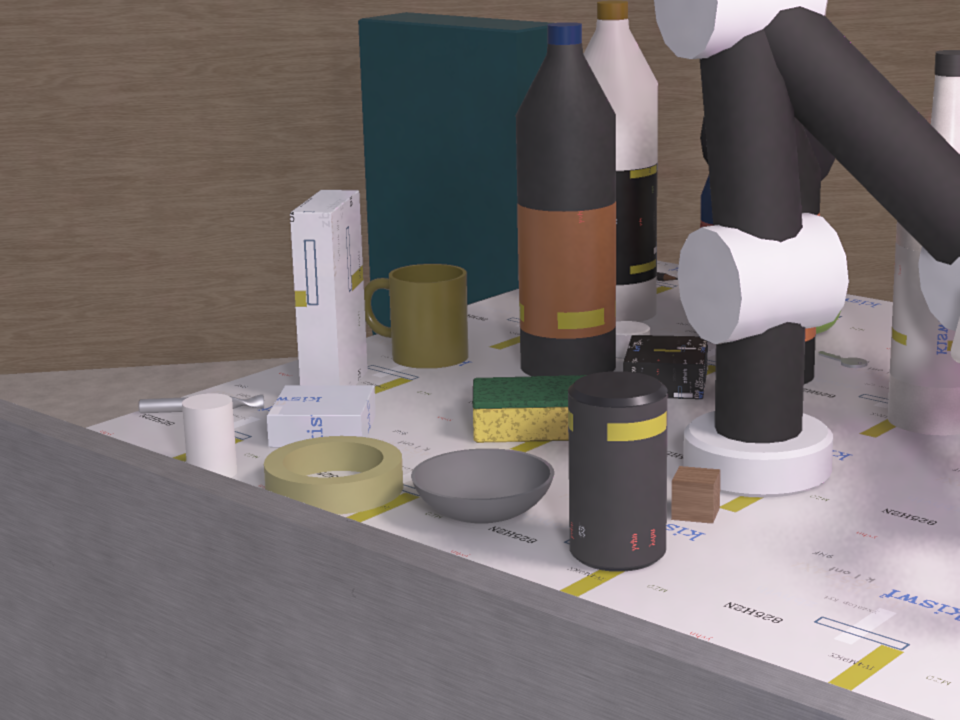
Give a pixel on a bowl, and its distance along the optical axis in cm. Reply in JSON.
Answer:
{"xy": [482, 482], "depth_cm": 129.5}

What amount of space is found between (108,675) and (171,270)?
12.389 feet

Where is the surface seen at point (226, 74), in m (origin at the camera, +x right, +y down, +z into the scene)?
(-0.663, -0.746, 4.525)

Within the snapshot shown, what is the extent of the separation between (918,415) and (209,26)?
3.388 meters

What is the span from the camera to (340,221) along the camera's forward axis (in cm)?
148.5

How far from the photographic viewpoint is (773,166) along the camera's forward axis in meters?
1.237

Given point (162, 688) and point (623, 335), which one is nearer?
point (162, 688)

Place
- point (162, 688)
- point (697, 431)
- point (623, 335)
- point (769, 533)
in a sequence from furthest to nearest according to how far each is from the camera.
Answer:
point (623, 335), point (697, 431), point (769, 533), point (162, 688)

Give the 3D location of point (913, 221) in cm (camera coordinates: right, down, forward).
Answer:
(31.4, -10.0, 125.5)

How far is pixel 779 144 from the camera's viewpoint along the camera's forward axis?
123.8 centimetres

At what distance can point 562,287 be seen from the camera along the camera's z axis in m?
1.525

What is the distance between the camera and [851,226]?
15.927ft

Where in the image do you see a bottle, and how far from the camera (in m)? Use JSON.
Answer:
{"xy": [566, 215], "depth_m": 1.505}

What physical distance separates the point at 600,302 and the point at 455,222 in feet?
5.597

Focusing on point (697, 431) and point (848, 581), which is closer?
point (848, 581)

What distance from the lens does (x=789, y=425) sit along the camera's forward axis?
1287mm

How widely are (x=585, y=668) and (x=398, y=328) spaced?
912 millimetres

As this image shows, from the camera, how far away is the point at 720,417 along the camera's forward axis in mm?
1301

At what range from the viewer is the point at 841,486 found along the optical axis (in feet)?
4.241
